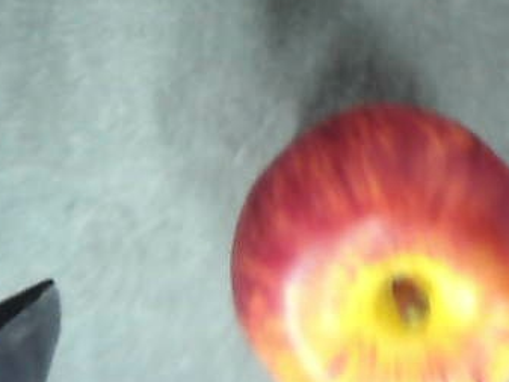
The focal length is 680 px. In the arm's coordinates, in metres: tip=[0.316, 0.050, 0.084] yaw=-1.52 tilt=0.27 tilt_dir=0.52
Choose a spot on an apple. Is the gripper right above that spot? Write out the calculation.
Apple: pixel (390, 266)
Going straight down, the gripper lands at: (306, 288)
Gap right in the image ≈ 0.016 m
Gap up in the image ≈ 0.005 m
Image right, in the arm's axes = (cos(yaw), sin(yaw)) = (cos(-1.52), sin(-1.52)) = (0.051, -0.999)
Image up, in the arm's axes = (-sin(yaw), cos(yaw)) = (0.999, 0.051)
Move = gap right × image right + gap up × image up = 0.016 × (0.051, -0.999) + 0.005 × (0.999, 0.051) = (0.006, -0.016) m
Target = tip + move = (0.316, 0.050) + (0.006, -0.016) = (0.322, 0.034) m
Distance to move = √(0.006² + (-0.016)²) = 0.017 m
Lined up (within 0.02 m)? 0.017 < 0.02, so yes
